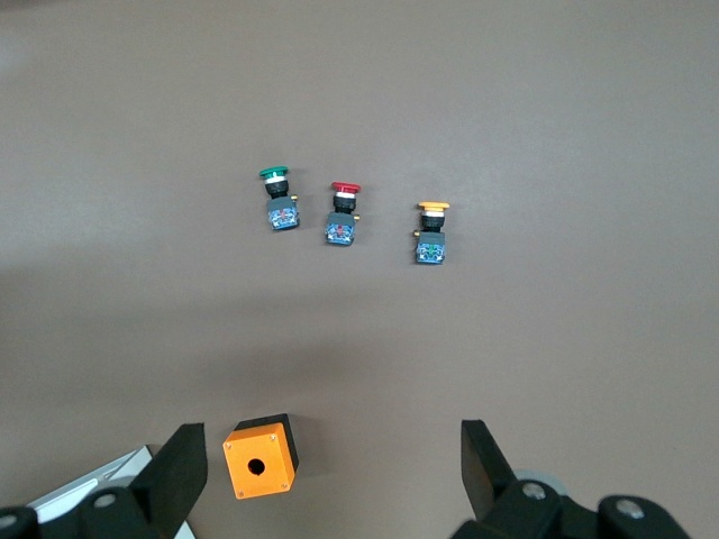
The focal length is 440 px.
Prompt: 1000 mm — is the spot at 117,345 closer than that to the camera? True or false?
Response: True.

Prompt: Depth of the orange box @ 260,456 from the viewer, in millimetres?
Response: 547 mm.

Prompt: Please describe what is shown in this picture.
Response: The picture shows a plain grey surface holding three small devices with differently coloured tops and an orange and black box with a round hole, with dark gripper parts visible at the lower edge.

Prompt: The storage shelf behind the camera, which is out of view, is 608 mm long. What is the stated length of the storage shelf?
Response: 608 mm

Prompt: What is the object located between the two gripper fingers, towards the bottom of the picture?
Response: An orange and black box

